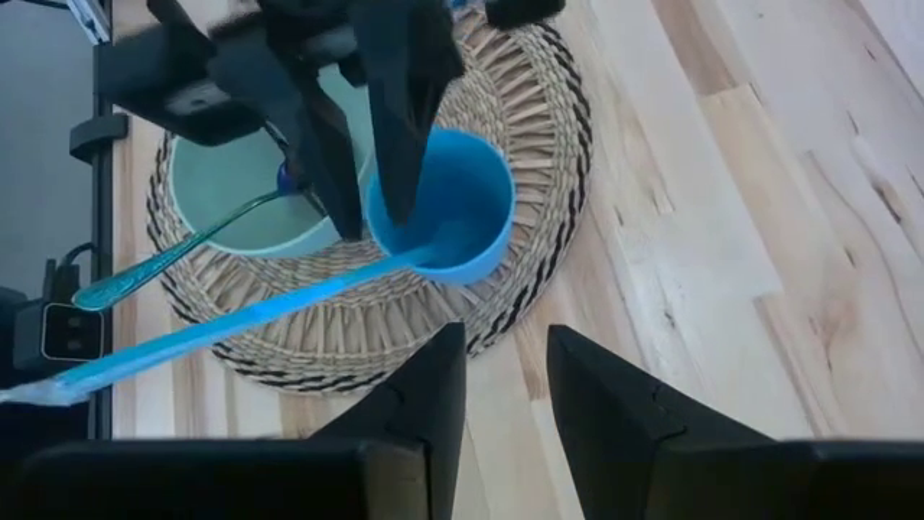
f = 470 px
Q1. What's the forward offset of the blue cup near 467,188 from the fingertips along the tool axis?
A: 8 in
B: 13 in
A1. A: 8 in

